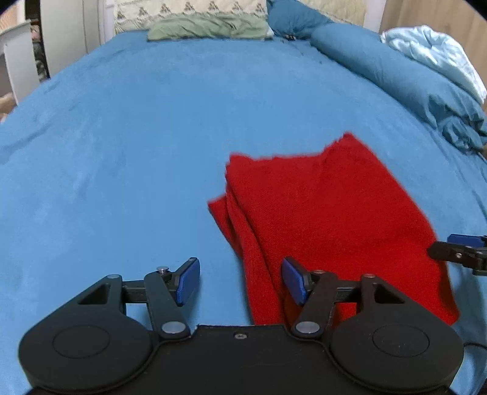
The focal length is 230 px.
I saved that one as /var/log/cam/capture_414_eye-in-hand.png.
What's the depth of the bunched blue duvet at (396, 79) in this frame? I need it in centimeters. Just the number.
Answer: 48.8
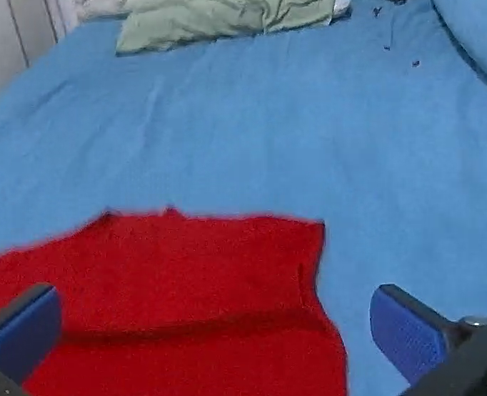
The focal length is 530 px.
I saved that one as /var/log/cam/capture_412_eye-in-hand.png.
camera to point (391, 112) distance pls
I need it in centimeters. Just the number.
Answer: 84.9
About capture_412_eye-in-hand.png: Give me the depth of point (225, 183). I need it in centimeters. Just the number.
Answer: 75.6
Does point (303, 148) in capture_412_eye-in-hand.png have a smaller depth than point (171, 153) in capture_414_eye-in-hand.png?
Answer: Nope
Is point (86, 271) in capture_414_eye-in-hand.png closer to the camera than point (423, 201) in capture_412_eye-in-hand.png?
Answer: Yep
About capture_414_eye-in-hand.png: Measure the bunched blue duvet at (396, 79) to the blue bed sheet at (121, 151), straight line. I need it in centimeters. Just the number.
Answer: 75.1
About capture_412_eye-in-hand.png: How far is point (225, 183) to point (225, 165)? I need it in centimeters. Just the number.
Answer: 5.2
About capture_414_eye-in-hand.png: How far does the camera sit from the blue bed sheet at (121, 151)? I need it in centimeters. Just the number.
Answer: 23.9
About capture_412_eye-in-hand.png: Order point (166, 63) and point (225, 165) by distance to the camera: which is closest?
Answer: point (225, 165)
